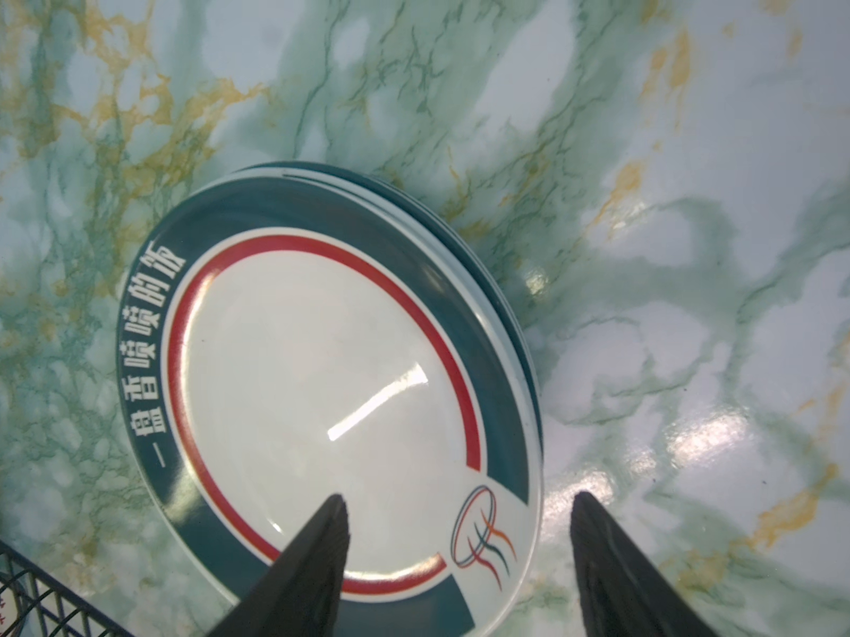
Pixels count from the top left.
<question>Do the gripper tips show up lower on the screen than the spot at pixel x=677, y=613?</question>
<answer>no</answer>
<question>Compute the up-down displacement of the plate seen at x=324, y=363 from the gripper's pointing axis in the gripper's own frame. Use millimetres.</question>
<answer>3 mm up</answer>
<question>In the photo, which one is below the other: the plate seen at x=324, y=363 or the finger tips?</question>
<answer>the finger tips</answer>
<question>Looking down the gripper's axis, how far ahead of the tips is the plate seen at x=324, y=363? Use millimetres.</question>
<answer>about 61 mm</answer>
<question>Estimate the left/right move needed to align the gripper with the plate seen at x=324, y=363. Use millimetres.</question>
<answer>53 mm to the left</answer>
